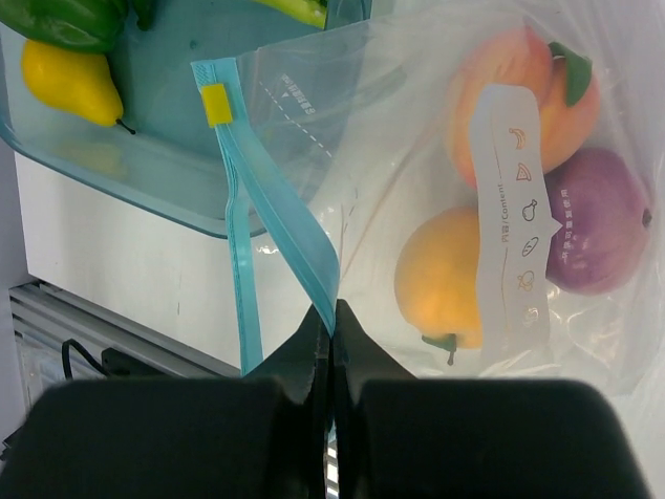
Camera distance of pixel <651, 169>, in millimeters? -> Maybe 239 mm.
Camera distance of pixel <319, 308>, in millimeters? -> Maybe 122 mm.
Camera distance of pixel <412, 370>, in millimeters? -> Maybe 340 mm.
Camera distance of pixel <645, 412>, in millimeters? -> Maybe 270 mm.
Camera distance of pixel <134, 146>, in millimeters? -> Maybe 419 mm.
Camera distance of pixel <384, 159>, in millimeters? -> Maybe 312 mm.
